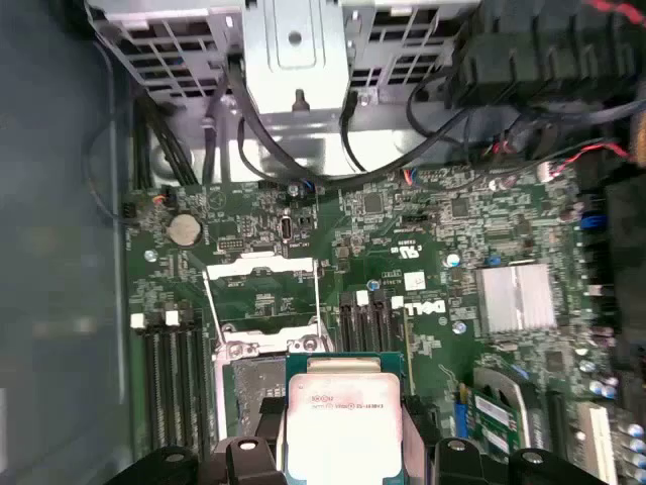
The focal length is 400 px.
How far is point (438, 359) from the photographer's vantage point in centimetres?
25.1

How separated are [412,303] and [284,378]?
9.3 centimetres

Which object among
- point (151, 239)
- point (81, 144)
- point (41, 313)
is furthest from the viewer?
point (151, 239)

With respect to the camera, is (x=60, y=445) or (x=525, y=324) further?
(x=525, y=324)

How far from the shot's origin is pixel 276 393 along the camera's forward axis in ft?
0.81

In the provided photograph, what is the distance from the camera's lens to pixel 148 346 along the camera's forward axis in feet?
0.80

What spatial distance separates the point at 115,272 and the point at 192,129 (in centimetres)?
10.1

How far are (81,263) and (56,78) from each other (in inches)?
3.70

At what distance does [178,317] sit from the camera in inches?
9.50

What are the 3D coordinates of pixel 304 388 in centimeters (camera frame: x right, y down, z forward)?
(-0.6, 5.3, 14.9)

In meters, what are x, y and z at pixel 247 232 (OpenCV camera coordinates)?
(-0.046, -0.009, 0.251)

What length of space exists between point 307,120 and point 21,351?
191 mm

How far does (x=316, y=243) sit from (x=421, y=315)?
0.08 metres

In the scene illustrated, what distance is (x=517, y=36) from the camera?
0.19 meters

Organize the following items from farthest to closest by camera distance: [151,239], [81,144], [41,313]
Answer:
[151,239] → [81,144] → [41,313]

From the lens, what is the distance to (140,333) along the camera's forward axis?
0.24m

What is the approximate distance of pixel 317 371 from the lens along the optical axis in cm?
15.4

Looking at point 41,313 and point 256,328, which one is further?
point 256,328

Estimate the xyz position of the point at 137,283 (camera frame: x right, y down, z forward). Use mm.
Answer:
(-113, 23, 246)

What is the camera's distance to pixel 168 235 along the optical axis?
24.9cm

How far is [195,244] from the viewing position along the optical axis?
248 millimetres

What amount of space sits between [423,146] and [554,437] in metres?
0.18

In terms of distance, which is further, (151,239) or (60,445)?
(151,239)
